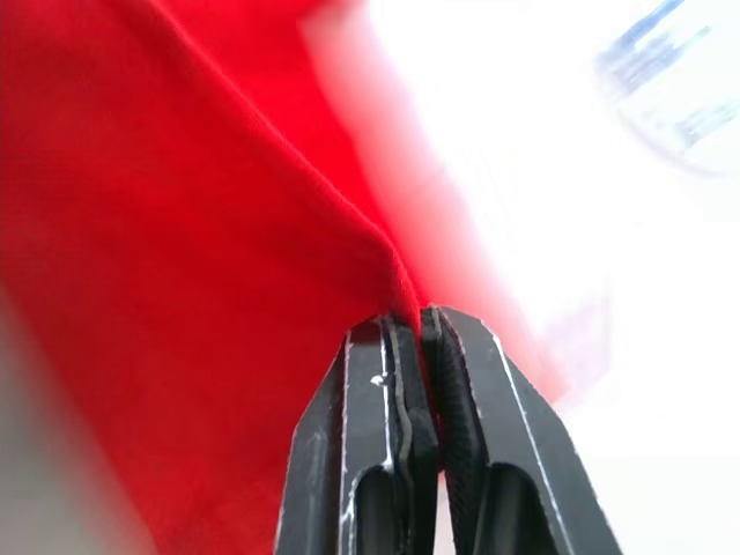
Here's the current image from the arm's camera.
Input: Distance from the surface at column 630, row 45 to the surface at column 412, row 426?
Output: ~39.4 centimetres
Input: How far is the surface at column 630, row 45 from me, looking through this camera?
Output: ~34.2 centimetres
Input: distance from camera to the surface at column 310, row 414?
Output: ~6.5 centimetres
